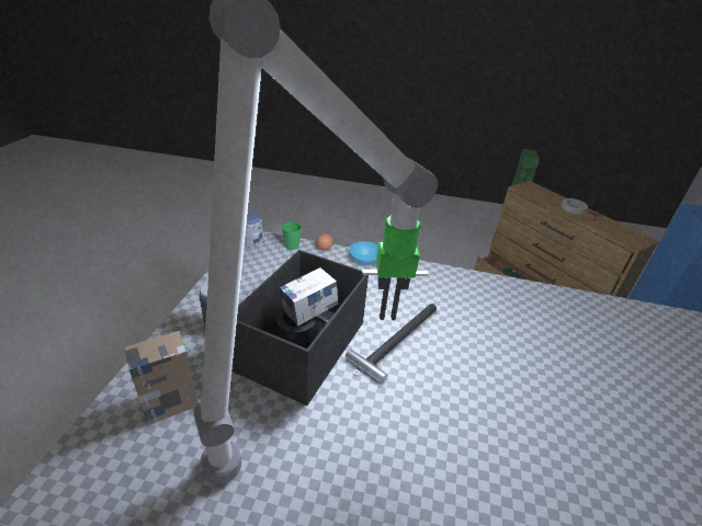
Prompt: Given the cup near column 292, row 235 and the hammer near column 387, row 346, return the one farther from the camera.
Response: I think the cup.

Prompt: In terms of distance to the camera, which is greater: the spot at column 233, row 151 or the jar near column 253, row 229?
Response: The jar near column 253, row 229 is the more distant one.

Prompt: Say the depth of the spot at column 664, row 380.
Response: Somewhere near 1071 mm.

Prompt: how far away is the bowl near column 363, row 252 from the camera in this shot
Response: Approximately 1433 mm.

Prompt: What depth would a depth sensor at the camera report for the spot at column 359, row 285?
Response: Depth: 1026 mm.

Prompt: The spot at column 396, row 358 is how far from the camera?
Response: Close to 1071 mm.

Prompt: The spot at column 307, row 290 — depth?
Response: Approximately 991 mm.

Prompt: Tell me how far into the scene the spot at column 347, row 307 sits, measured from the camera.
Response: Depth: 991 mm.

